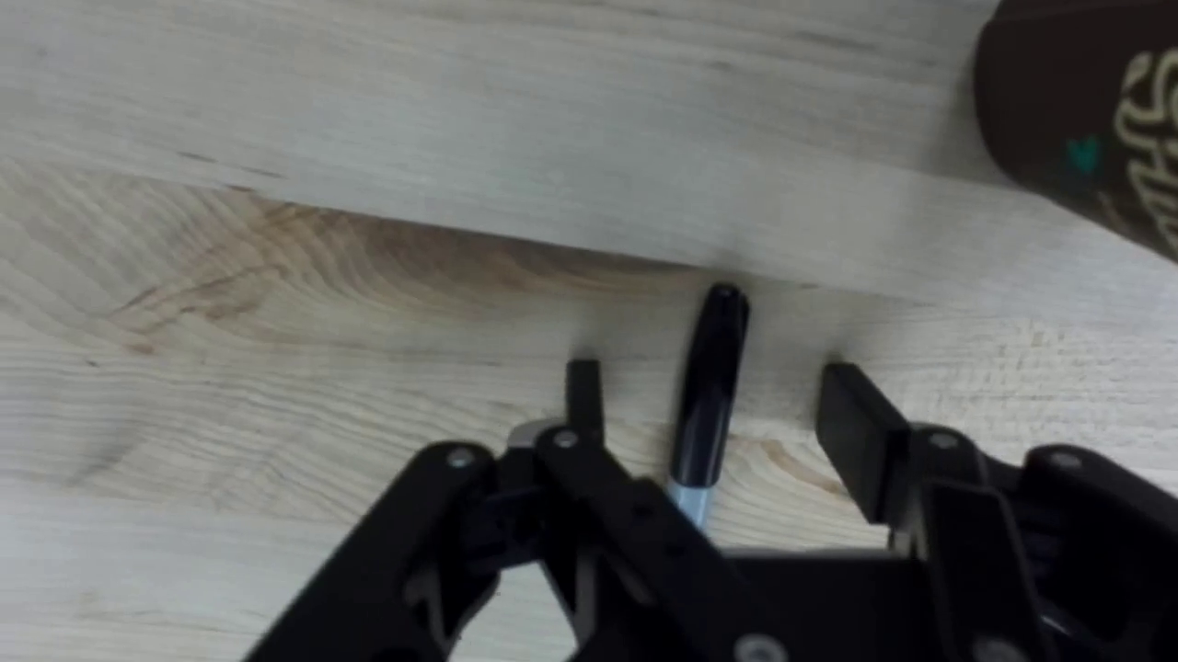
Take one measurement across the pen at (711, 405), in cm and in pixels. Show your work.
True span ~ 1.3 cm
Endpoints: (679, 399), (732, 409)
Span in the image = sqrt((732 - 679)**2 + (409 - 399)**2) = 54 px
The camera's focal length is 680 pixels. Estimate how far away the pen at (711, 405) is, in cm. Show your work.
Distance from the camera = focal length * true span / span in the image = 680 * 1.3 / 54 = 16.4 cm
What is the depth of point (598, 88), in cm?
14.1
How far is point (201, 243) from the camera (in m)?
0.15
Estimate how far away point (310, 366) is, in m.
0.16
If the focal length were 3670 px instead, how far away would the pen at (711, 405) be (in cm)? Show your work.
Distance from the camera = focal length * true span / span in the image = 3670 * 1.3 / 54 = 88.4 cm
